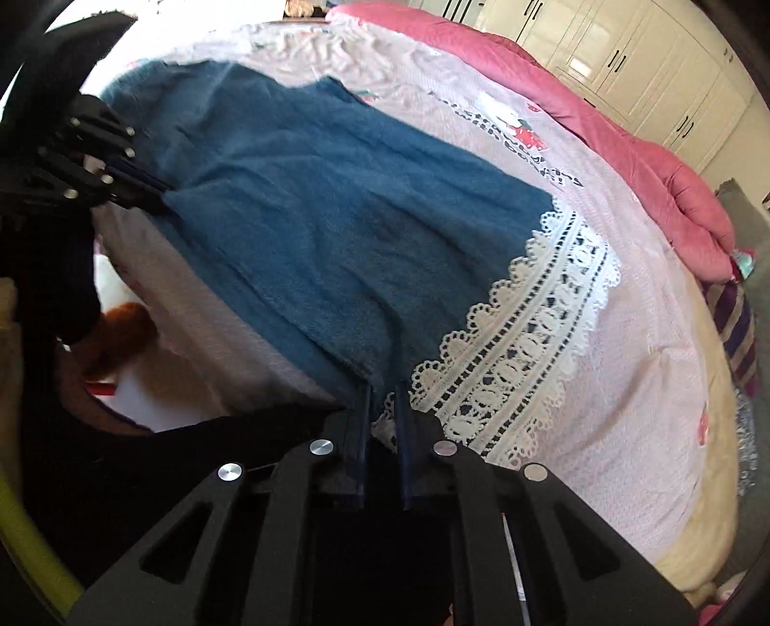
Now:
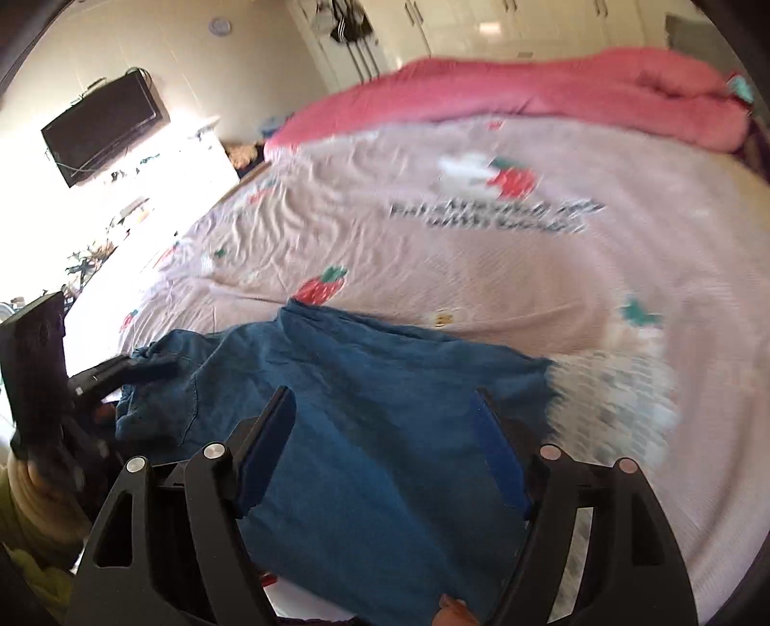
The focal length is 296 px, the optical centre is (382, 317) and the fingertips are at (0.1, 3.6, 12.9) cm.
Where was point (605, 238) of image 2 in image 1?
[576, 199]
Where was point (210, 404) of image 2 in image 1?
[207, 124]
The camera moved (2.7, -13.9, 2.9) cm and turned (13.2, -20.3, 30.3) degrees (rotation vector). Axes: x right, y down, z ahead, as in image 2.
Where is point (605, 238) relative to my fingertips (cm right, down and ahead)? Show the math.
Same point in image 1: (576, 199)
Lens distortion: too large to triangulate
Estimated depth ≈ 20.9 cm
Right of the camera ≈ 20.7 cm
Down from the camera ≈ -7.3 cm
Offset = (right, down, depth) − fingertips = (20.7, -7.3, 20.9) − (0.1, 3.6, 12.9) = (20.6, -10.9, 8.0) cm
If I closed now, would that point be between the fingertips? no
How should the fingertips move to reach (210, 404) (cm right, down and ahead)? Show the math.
Same point in image 1: (207, 124)
Lens distortion: too large to triangulate
Estimated depth ≈ 23.9 cm
Right of the camera ≈ -16.5 cm
Down from the camera ≈ 8.3 cm
Offset = (right, down, depth) − fingertips = (-16.5, 8.3, 23.9) − (0.1, 3.6, 12.9) = (-16.6, 4.7, 11.0) cm
If I closed now, would that point be between the fingertips? no
